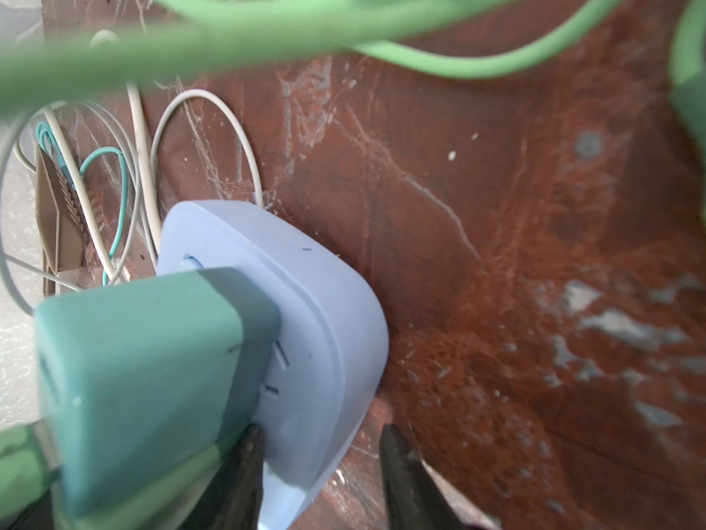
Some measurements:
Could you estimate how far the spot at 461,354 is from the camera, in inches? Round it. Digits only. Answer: 3
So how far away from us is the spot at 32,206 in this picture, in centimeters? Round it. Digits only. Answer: 37
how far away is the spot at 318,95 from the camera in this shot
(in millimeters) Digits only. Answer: 103
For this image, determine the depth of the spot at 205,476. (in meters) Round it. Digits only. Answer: 0.08
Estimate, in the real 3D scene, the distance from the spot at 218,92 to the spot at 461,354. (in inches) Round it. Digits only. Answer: 6
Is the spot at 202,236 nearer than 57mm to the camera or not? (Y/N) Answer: N
